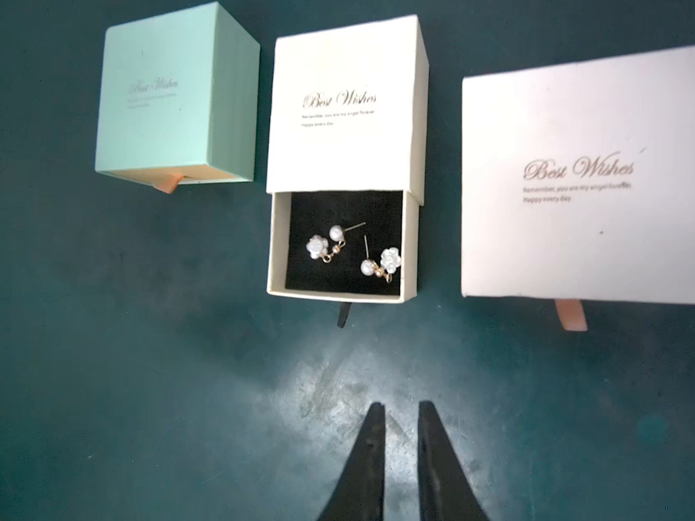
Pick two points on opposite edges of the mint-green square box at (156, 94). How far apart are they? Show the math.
Real span ≈ 10.4 cm
Edges: (100, 92), (257, 99)
Span in the image = √((257 - 100)² + (99 - 92)²) = 157 px
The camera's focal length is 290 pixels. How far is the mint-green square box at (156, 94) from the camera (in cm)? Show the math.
Depth = focal length × real span / span in the image = 290 × 10.4 / 157 = 19.2 cm
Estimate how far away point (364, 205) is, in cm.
17.0
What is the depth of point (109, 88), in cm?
19.7
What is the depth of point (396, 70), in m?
0.147
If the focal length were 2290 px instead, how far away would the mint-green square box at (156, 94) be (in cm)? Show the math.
Depth = focal length × real span / span in the image = 2290 × 10.4 / 157 = 151.7 cm
